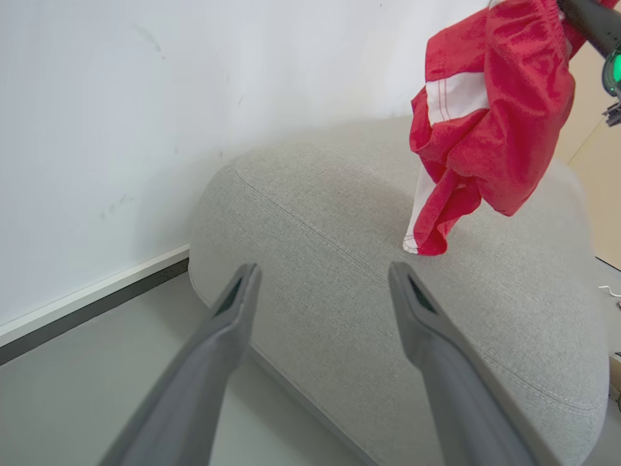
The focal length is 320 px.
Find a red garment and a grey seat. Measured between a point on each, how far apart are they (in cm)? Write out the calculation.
Red garment: at (484, 149), depth ≈ 24.5 cm
Grey seat: at (303, 212), depth ≈ 38.1 cm
Offset in the image plane ≈ 15.2 cm
Depth offset = 38.1 - 24.5 = 13.6 cm
Straight-line distance = sqrt(offset in the image plane^2 + depth offset^2) = sqrt(15.2^2 + 13.6^2) = 20.4 cm
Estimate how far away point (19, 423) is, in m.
0.40
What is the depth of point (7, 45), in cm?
27.7
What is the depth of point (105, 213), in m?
0.46
